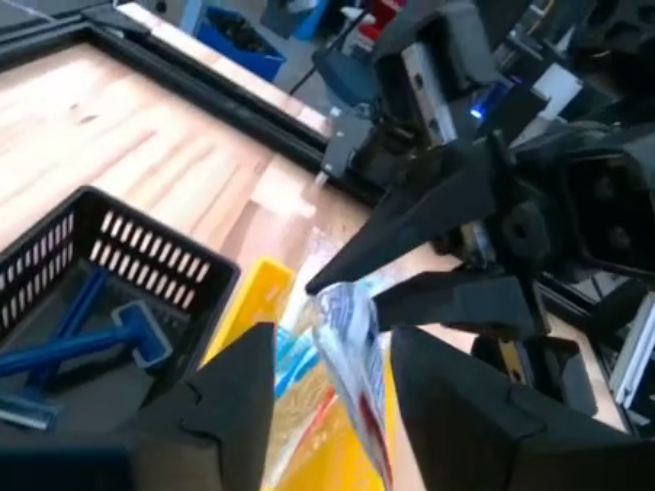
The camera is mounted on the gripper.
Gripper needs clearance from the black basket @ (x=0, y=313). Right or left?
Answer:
right
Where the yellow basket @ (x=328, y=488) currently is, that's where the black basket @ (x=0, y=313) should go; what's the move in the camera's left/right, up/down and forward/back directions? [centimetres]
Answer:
17.5 to the right, then 10.9 down, then 3.6 forward
